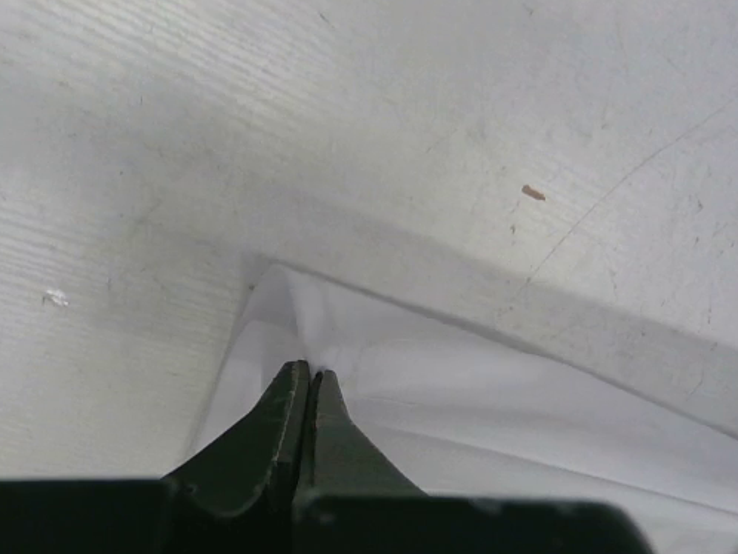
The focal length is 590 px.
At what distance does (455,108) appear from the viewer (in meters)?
0.231

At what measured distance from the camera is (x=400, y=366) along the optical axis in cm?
24.8

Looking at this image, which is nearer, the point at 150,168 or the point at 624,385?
the point at 150,168

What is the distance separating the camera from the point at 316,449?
89 mm

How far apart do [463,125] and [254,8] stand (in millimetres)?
89

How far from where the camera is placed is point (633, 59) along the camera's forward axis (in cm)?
25.0

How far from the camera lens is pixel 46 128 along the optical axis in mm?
187

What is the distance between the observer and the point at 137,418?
225 mm

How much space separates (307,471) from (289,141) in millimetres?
155

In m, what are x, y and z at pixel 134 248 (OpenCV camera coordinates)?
(-0.085, -0.011, 0.207)

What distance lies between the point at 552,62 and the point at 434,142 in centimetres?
5.7

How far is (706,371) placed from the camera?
318mm

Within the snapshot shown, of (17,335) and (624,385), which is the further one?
(624,385)

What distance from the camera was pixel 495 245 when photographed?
25.4 centimetres

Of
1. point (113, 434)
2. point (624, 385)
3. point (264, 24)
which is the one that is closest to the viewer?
point (264, 24)

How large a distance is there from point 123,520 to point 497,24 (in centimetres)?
23.2

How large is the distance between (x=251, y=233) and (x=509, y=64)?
11.9cm

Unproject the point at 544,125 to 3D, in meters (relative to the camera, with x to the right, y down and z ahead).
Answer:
(0.071, -0.061, 0.246)

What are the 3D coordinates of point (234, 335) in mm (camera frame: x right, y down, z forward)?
(-53, 23, 228)

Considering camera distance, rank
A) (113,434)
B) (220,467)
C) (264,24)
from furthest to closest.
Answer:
(113,434) > (264,24) > (220,467)

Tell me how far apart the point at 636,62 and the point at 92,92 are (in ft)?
0.694

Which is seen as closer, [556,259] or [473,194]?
[473,194]

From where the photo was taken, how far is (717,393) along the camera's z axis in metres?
0.326
